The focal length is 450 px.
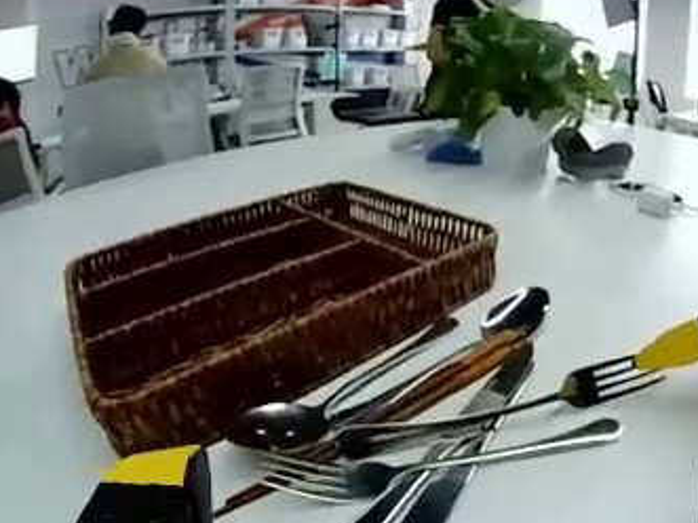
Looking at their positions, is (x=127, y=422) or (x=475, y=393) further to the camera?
(x=475, y=393)

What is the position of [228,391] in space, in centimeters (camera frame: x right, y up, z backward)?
(-6.9, -7.1, -23.6)

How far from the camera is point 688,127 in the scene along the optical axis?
231.1 cm

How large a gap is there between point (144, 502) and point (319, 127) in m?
2.639

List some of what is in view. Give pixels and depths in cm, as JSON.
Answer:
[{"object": "potted plant", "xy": [515, 81], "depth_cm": 64.5}, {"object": "brown wicker tray", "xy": [289, 270], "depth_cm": 34.3}, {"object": "fork", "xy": [313, 479], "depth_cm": 21.1}]

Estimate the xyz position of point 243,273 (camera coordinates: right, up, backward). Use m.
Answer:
(-0.098, -0.011, -0.404)

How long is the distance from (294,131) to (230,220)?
2491 mm

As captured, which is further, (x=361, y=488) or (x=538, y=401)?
(x=538, y=401)

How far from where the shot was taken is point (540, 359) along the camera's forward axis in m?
0.281

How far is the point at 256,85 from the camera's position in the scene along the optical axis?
2.664m

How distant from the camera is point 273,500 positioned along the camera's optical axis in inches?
7.84

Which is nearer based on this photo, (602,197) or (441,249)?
(441,249)

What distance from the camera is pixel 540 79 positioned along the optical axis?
617mm

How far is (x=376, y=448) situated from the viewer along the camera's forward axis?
0.228 m

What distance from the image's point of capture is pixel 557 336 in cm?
30.2

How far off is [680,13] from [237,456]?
4.953 m

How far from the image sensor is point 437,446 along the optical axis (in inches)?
8.83

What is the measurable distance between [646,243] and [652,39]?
4.495m
